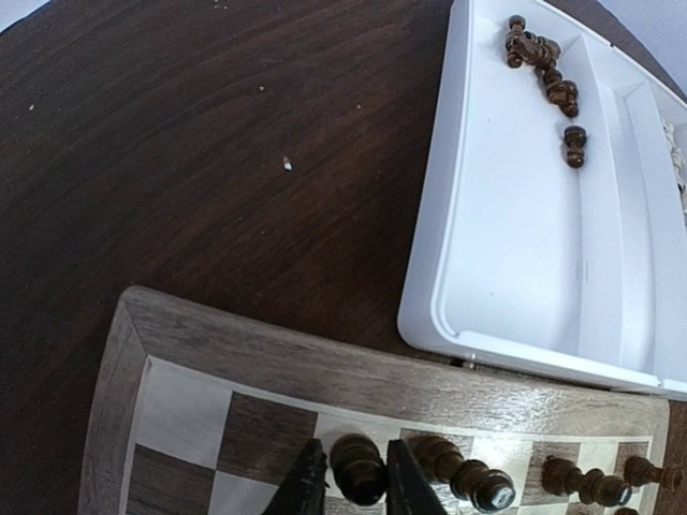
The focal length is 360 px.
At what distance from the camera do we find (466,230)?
171 millimetres

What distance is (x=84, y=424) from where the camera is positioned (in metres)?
0.12

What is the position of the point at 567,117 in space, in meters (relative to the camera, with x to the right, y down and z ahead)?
(0.154, -0.110, 0.215)

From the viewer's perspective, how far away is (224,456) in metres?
0.11

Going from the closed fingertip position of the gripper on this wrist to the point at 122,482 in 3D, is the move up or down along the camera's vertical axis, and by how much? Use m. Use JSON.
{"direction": "down", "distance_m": 0.024}

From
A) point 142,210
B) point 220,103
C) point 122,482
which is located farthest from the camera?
point 220,103

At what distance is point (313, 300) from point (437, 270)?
0.186ft

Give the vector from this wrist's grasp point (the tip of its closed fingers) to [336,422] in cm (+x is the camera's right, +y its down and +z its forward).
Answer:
(-0.7, 0.0, 2.5)

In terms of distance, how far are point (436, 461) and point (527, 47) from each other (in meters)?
0.25

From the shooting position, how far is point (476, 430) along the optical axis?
0.413ft

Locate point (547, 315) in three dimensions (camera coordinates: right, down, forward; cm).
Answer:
(10.1, 2.4, 16.8)

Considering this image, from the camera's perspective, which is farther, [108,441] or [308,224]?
[308,224]

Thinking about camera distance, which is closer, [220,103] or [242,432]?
[242,432]

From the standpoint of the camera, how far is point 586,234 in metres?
0.18

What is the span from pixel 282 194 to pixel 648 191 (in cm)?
26.9

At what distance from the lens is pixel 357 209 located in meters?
0.17

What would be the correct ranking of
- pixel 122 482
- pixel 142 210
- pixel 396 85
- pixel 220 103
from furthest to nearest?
pixel 396 85 > pixel 220 103 > pixel 142 210 > pixel 122 482

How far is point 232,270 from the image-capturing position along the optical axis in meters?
0.15

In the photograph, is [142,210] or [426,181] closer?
[142,210]

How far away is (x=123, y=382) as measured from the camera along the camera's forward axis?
10.7 cm

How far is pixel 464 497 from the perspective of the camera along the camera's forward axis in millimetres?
86

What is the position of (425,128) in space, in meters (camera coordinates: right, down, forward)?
(0.040, -0.079, 0.190)

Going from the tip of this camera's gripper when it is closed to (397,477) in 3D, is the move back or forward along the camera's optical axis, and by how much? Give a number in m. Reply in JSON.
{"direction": "back", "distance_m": 0.018}

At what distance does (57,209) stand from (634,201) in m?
0.37

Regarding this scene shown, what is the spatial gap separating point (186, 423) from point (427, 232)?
0.12 metres

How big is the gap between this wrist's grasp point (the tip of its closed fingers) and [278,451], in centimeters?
3.4

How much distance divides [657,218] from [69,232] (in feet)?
1.22
